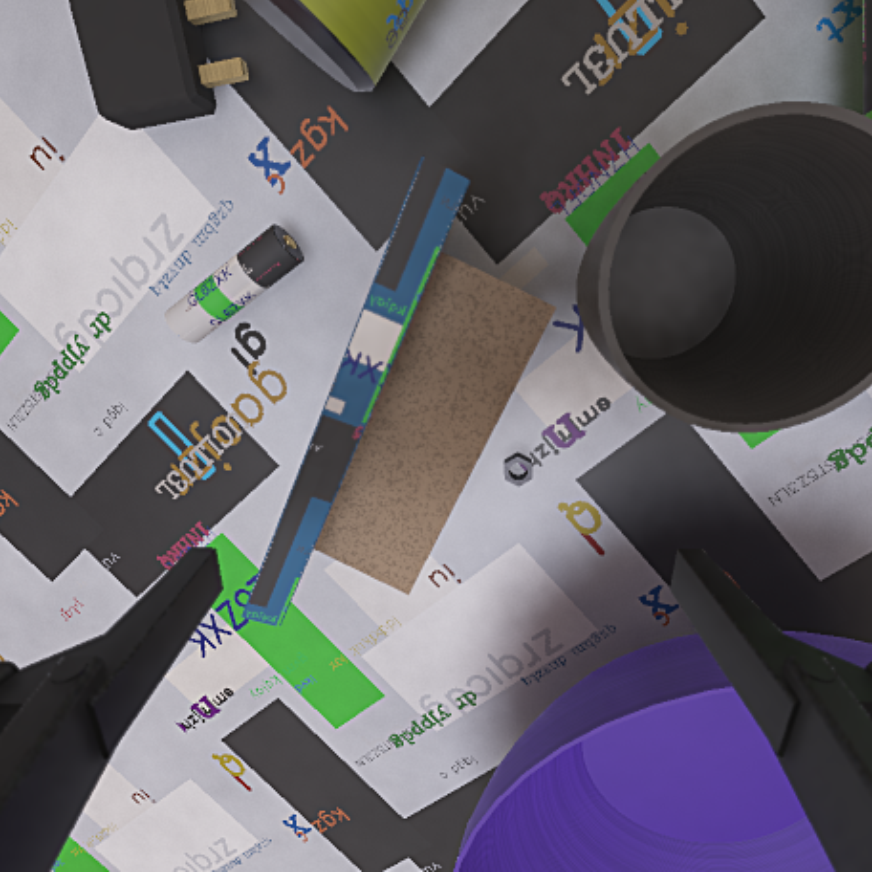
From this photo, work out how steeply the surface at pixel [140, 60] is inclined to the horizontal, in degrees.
Approximately 0 degrees.
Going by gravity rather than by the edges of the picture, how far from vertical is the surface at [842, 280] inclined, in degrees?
Approximately 2 degrees.
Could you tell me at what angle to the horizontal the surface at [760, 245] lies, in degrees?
Approximately 85 degrees.
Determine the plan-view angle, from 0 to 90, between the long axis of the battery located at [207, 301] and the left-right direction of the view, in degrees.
Approximately 34 degrees.
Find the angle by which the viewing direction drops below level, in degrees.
Approximately 70 degrees.
